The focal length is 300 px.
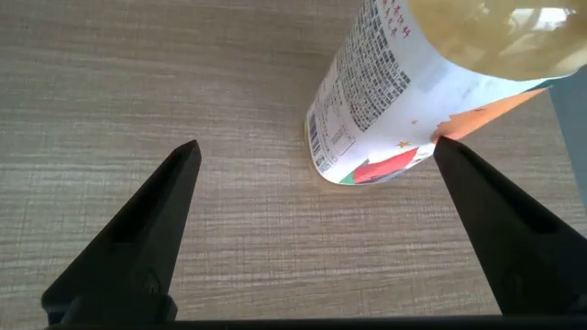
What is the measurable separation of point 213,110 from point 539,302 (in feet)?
0.610

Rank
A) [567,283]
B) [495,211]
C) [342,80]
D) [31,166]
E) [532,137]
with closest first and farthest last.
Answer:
[567,283]
[495,211]
[342,80]
[31,166]
[532,137]

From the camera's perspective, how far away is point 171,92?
20.1 cm

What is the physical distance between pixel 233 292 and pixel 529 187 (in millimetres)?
233

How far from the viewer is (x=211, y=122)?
19.9cm

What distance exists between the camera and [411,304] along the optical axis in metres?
0.186

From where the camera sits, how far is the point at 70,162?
178 mm

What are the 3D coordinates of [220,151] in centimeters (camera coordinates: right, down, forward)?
(-4.7, -0.7, 19.4)

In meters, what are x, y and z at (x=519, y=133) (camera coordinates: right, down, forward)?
(0.187, -0.023, 0.244)

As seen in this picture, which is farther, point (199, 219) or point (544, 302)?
point (199, 219)

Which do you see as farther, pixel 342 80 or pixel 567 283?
pixel 342 80

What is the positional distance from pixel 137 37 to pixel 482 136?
0.271 meters

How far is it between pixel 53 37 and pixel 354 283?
255mm

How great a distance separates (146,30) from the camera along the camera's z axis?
0.211 m

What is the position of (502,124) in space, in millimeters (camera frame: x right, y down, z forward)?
(172, -31, 243)

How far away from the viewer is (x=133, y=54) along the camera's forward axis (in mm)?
204

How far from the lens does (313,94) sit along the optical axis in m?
0.218

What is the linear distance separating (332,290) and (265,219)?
2.34 inches

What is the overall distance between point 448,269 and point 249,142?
15.8 centimetres

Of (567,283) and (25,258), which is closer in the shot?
(567,283)

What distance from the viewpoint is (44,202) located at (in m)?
0.170

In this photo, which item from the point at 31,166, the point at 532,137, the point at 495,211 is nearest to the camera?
the point at 495,211

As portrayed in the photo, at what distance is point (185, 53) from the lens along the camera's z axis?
210 mm
